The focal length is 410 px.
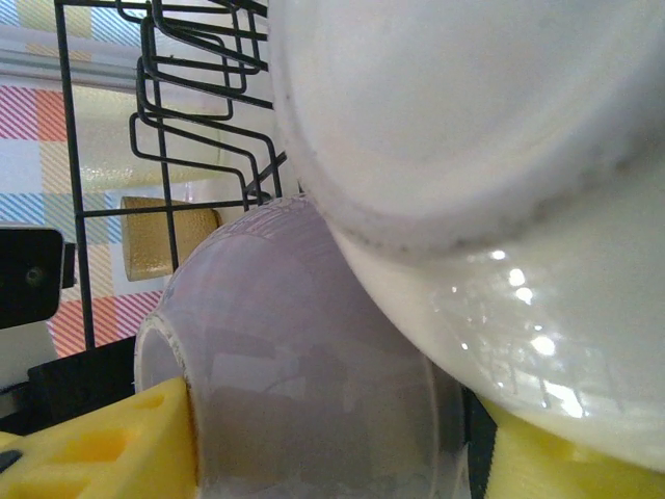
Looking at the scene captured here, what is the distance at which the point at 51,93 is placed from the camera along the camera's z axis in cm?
67.1

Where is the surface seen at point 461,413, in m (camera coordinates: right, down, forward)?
(0.027, 0.033, 0.082)

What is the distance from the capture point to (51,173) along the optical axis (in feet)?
2.143

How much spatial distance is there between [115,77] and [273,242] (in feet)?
2.525

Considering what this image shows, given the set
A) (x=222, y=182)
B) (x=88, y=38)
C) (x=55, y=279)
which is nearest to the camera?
(x=55, y=279)

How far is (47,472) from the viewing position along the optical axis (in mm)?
58

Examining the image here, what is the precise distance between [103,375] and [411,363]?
17.2cm

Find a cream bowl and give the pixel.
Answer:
(468, 156)

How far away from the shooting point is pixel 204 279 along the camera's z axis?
0.090 metres

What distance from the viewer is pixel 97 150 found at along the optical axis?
0.987ft

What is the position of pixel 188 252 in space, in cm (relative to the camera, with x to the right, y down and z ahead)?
(-11.9, 0.1, 35.0)

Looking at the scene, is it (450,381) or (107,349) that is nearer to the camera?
(450,381)

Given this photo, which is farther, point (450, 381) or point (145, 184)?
point (145, 184)

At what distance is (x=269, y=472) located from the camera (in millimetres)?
76

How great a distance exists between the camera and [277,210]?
3.97 inches

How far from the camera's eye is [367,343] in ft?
0.270

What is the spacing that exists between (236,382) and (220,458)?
0.014 meters
